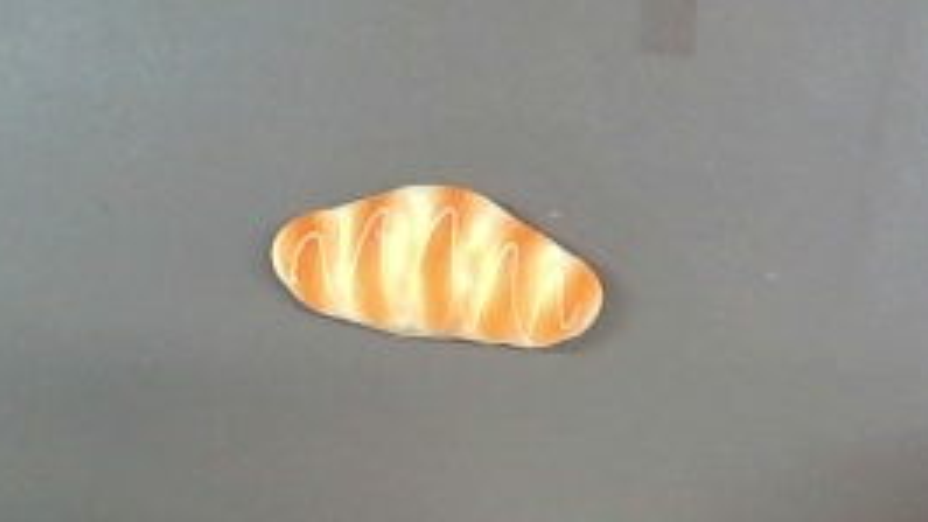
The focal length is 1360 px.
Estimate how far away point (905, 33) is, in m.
0.56
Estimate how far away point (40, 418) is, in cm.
59.3
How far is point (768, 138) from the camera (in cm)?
57.0
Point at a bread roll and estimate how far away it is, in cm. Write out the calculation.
Position in the image: (432, 268)
Endpoints: (271, 246), (599, 278)
Size in the image = √((599 − 271)² + (278 − 246)²) = 330 px
Physical size ≈ 13.5 cm
Distance = focal length × physical size / size in the image = 1360 × 13.5 / 330 = 55.6 cm
